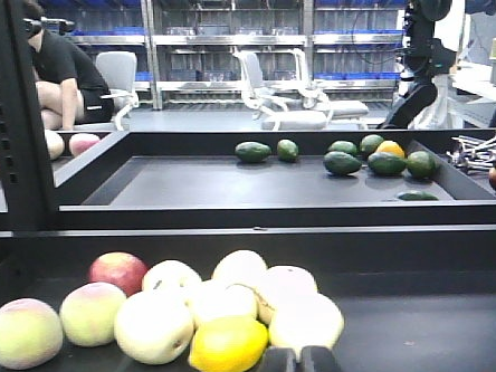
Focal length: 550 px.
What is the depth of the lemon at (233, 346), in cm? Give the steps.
Real size ≈ 8.1 cm
Endpoints: (191, 346), (265, 346)
Size in the image = 265 - 191 = 74 px
Distance from the camera = focal length * real size / size in the image = 550 * 8.1 / 74 = 60.2 cm
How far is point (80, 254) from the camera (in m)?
0.839
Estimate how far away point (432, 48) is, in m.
2.349
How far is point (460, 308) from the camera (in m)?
0.755
